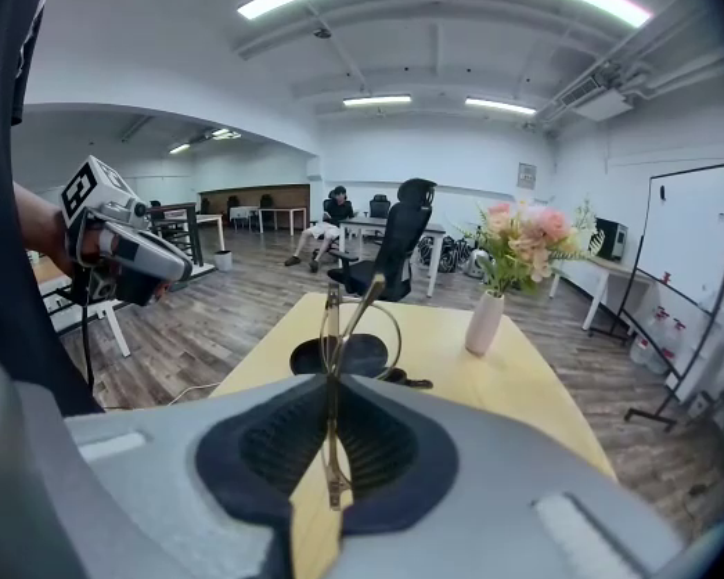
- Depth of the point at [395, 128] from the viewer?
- about 4121 mm
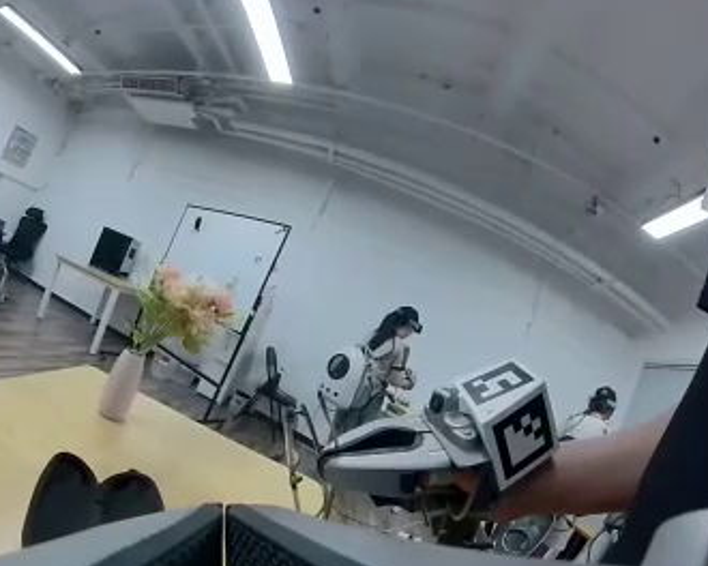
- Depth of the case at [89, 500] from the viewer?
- about 204 mm
